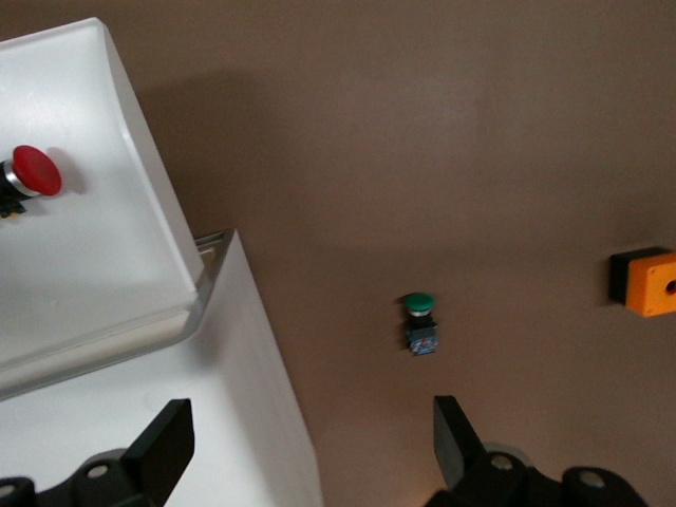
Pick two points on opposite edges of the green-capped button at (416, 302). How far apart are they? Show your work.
Physical size ≈ 3.7 cm
Edges: (405, 302), (433, 302)
Size in pixels = 433 - 405 = 28 px
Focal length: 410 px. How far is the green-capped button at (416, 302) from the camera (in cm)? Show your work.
Depth = focal length × physical size / size in pixels = 410 × 3.7 / 28 = 54.2 cm
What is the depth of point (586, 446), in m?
0.688
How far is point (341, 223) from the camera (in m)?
0.514
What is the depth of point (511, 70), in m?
0.492
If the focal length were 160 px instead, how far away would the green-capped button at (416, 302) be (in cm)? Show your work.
Depth = focal length × physical size / size in pixels = 160 × 3.7 / 28 = 21.1 cm
